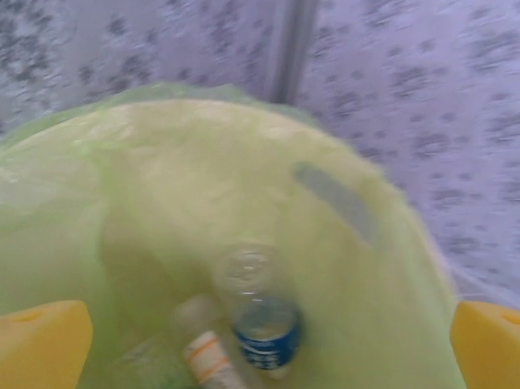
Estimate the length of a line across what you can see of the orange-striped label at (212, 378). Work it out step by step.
Actual size: about 3.7 cm
Edges: (200, 386), (234, 366)
Apparent size = sqrt((234 - 200)^2 + (386 - 366)^2) = 39 px
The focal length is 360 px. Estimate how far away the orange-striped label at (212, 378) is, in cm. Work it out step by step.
Distance from the camera = focal length * actual size / apparent size = 360 * 3.7 / 39 = 34.2 cm
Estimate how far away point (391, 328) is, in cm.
20.9
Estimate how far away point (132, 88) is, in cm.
24.8
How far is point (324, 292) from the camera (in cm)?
28.5
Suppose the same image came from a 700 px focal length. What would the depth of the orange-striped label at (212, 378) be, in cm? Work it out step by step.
Distance from the camera = focal length * actual size / apparent size = 700 * 3.7 / 39 = 66.4 cm
